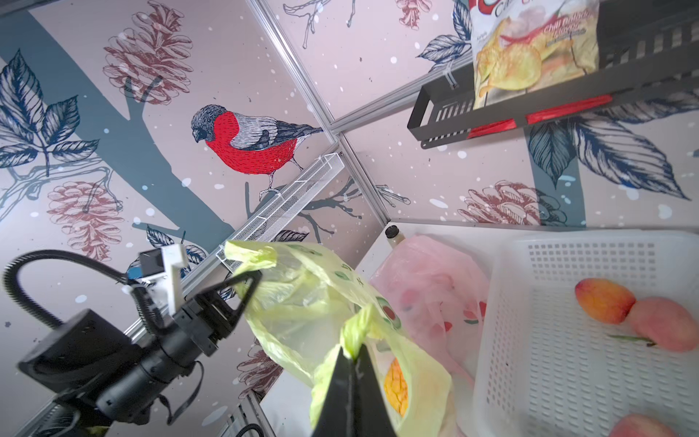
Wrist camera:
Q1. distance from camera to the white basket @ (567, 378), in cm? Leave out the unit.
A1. 39.0

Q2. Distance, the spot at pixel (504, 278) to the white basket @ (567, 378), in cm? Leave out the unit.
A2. 16.1

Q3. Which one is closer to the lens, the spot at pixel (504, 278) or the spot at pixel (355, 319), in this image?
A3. spot at pixel (355, 319)

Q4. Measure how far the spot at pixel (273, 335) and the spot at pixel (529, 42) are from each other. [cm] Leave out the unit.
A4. 52.7

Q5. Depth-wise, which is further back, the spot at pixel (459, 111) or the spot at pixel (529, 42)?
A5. spot at pixel (459, 111)

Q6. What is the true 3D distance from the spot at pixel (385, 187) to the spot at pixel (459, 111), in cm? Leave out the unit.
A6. 46.6

